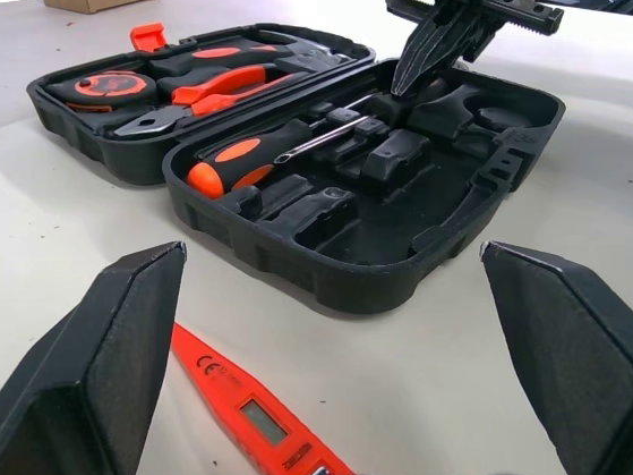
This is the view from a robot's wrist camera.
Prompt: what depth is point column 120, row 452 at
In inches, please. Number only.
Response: 2.6

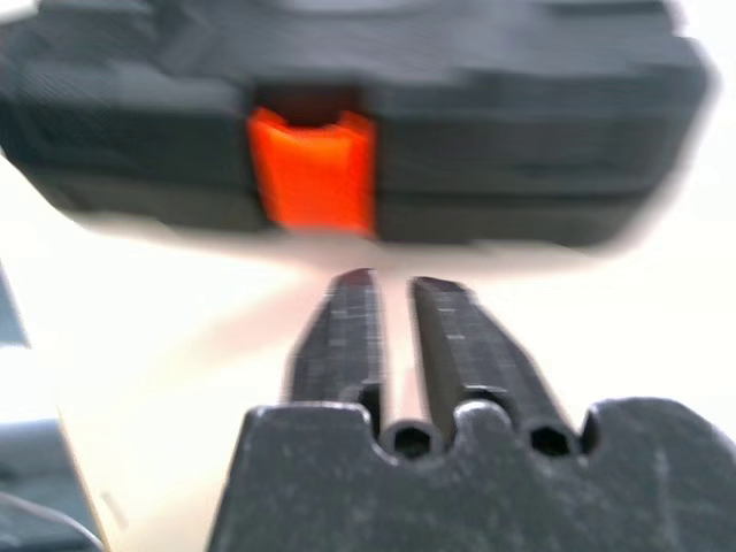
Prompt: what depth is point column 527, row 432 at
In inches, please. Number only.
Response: 2.2

